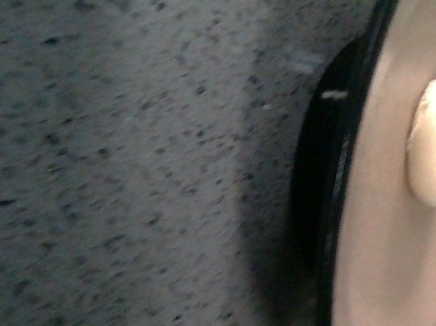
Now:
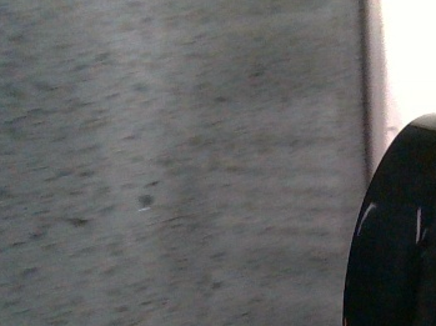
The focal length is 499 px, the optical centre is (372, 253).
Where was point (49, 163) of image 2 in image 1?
[308, 43]
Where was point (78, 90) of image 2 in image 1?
out of view
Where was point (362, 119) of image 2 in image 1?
out of view
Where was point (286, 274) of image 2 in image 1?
hidden
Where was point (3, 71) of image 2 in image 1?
out of view
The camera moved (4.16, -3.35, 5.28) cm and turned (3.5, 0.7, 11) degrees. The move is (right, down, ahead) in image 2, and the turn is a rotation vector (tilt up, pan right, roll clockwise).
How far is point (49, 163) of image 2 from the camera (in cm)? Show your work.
Same point in image 1: (308, 43)
Lens distortion: too large to triangulate
Depth by eye ≈ 11.8 cm
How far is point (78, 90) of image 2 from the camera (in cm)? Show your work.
Same point in image 1: out of view, so can't triangulate
Depth by eye ≈ 12.4 cm
